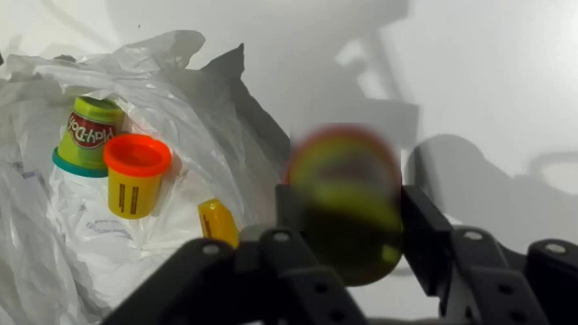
Q: how wide would u say the orange lid seen at x=135, y=153 is
Answer in centimetres. Tell me briefly.
A: Maybe 5.2 cm.
Q: How far does the teal lid seen at x=81, y=171 lie from the point of view of this shot, in centimetres? Answer in a sentence.
A: It's 36.8 cm away.
